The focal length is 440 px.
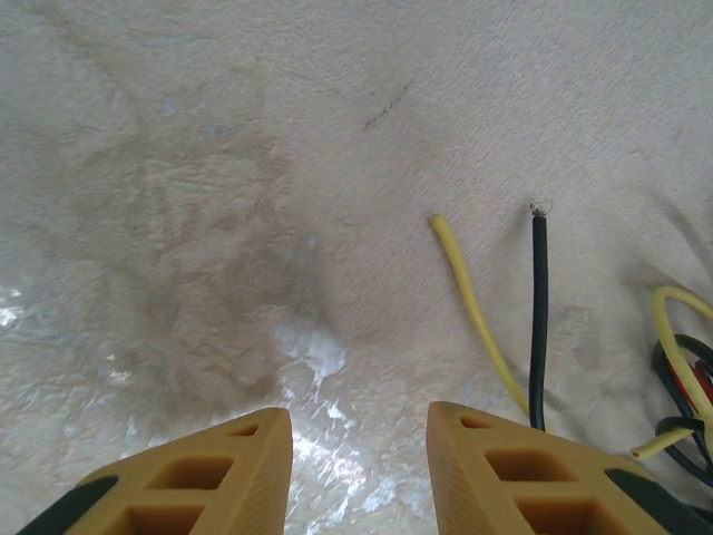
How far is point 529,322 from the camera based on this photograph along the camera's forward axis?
11.8 cm

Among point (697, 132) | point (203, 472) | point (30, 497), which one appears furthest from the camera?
point (697, 132)

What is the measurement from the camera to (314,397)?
0.349ft

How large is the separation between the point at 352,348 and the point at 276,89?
61mm

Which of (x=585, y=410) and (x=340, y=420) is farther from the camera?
(x=585, y=410)

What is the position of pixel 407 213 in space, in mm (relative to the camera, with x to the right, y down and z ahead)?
(13, -12, 101)

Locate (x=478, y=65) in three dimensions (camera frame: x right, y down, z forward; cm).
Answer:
(2.8, -4.5, 9.7)

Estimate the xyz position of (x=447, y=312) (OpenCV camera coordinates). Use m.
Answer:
(0.024, 0.012, 0.110)

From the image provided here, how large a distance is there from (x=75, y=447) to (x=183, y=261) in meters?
0.05

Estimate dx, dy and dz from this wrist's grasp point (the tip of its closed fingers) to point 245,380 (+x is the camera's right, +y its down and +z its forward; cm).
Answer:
(-2.5, -0.7, 0.7)

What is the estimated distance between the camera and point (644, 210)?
0.392 feet

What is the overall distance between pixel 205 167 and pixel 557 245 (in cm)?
8.9

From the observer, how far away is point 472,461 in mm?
66

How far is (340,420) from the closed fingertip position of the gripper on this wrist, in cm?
1.7

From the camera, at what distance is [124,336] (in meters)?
0.09

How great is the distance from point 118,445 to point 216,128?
0.07 meters

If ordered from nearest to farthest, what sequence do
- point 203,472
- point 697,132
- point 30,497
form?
1. point 203,472
2. point 30,497
3. point 697,132

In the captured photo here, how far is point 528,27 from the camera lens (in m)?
0.10

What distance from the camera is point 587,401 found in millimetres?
131

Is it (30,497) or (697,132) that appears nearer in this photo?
(30,497)

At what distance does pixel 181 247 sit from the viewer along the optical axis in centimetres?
9.0

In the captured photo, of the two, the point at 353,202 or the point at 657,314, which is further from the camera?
the point at 657,314

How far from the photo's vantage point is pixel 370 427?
113 millimetres

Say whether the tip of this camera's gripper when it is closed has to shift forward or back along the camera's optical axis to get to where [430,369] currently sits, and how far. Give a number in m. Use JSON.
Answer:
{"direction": "forward", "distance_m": 0.020}

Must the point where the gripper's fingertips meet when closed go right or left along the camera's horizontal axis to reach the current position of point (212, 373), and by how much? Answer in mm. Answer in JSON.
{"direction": "left", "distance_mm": 32}

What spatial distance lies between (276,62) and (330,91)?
1.2 cm

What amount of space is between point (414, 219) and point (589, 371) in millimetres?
76
